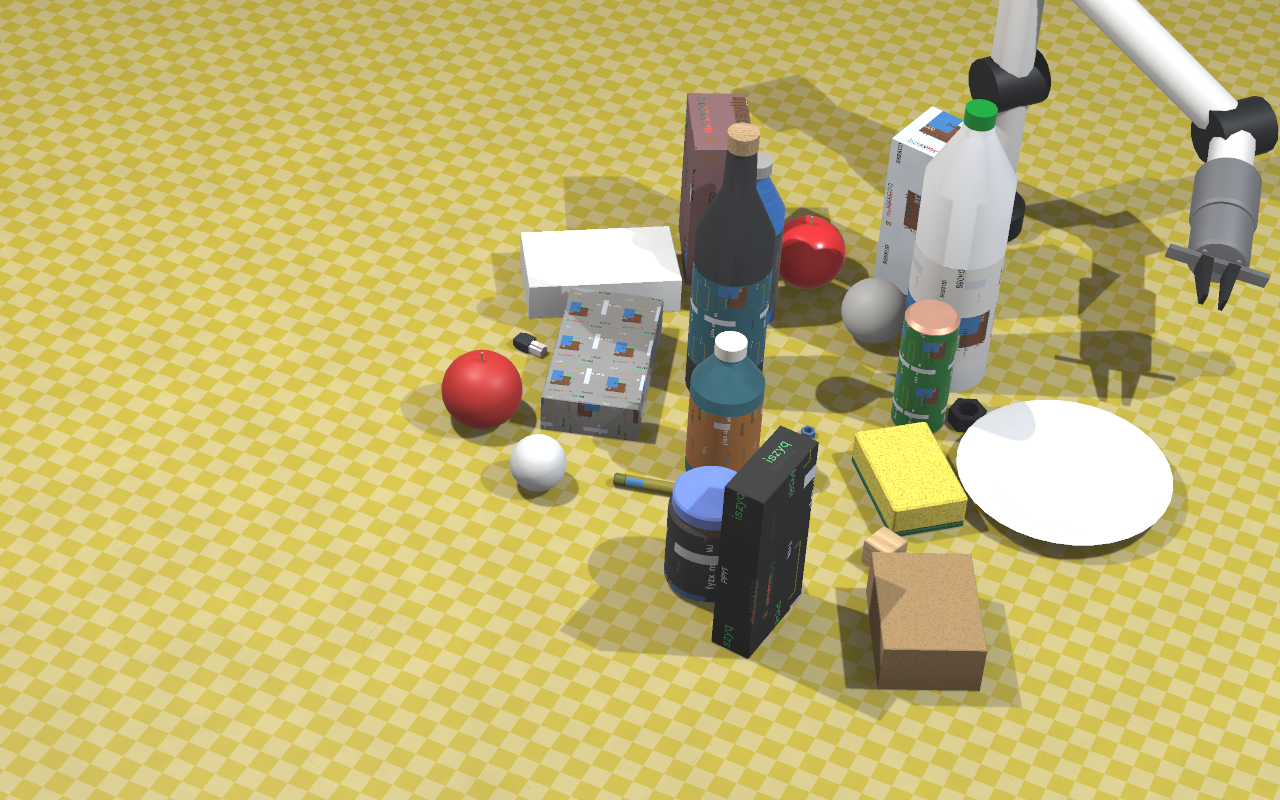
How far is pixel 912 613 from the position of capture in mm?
2245

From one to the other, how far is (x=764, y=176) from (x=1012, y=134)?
0.311 metres

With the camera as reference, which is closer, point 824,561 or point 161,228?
point 824,561

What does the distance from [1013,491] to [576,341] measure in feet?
1.478

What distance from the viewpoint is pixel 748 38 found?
3032 millimetres

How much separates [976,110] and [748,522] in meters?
0.484

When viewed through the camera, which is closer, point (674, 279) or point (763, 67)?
point (674, 279)

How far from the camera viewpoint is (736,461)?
2410 millimetres

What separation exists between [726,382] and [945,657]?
0.333 m

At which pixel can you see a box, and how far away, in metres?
(925, 621), 2.238 metres

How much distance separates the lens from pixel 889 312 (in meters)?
2.564

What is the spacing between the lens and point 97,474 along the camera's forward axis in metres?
2.412

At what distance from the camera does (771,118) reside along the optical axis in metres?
2.907

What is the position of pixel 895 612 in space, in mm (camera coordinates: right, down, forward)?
(224, 186, 2245)

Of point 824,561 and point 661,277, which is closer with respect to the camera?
point 824,561

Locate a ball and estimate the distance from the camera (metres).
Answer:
(538,462), 2.383 metres

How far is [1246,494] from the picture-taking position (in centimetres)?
245.8

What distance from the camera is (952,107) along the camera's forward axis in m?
2.940

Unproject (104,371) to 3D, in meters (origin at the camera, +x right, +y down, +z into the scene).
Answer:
(-0.527, -0.028, 2.525)
